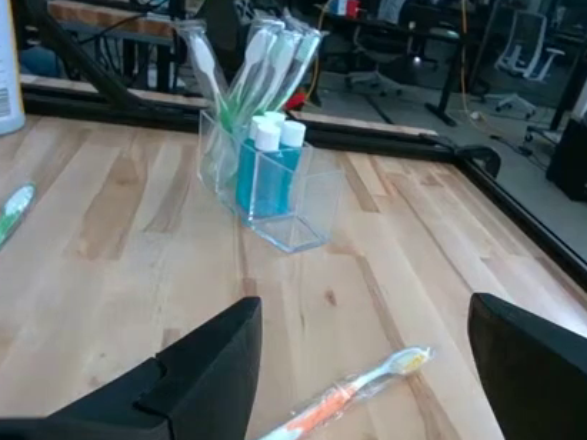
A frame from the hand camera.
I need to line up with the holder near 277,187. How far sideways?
left: 63 mm
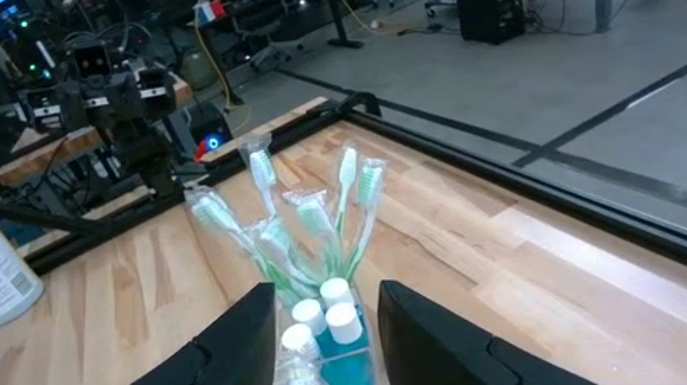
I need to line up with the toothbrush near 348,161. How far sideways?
right: 36 mm
